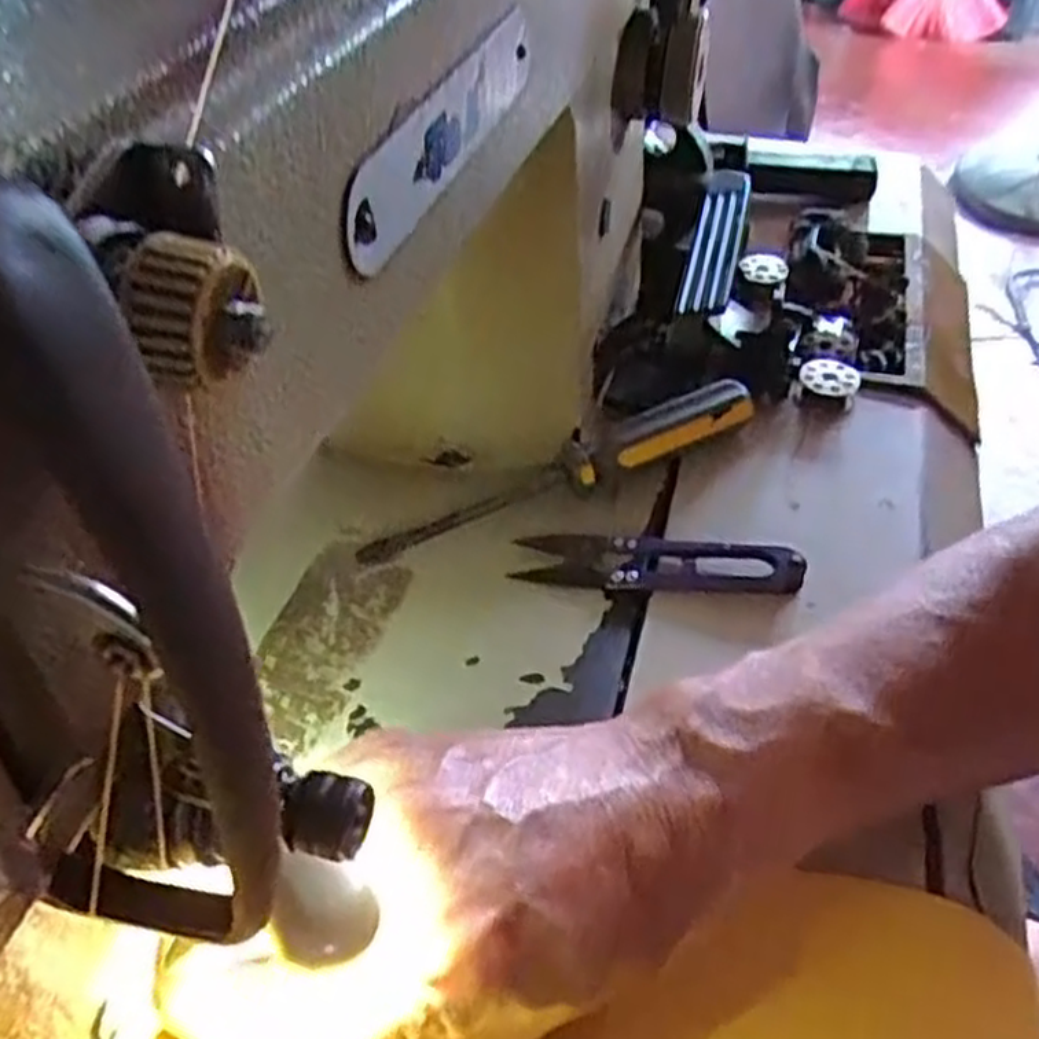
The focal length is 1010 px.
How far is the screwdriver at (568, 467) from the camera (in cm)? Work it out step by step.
Edge pixels: (357, 560), (751, 393)
True size across the line of sight ≈ 16.4 cm
Size in pixels = √((751 - 357)² + (560 - 393)²) = 428 px
Depth = focal length × true size / size in pixels = 1010 × 16.4 / 428 = 38.7 cm
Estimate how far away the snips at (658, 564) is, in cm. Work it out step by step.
Edge pixels: (513, 573), (803, 582)
True size across the line of sight ≈ 10.5 cm
Size in pixels = √((803 - 513)² + (582 - 573)²) = 290 px
Depth = focal length × true size / size in pixels = 1010 × 10.5 / 290 = 36.6 cm
